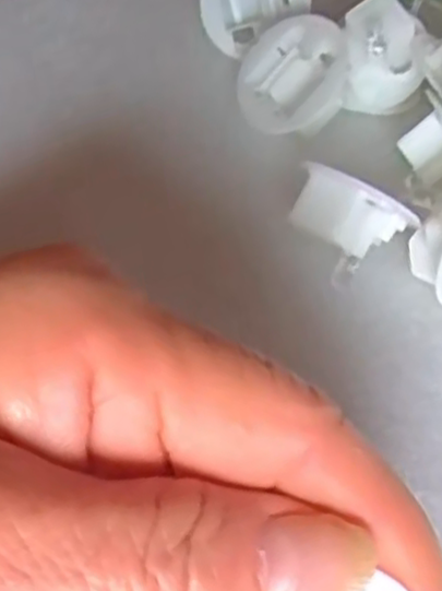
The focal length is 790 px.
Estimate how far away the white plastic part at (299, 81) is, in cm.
22.2
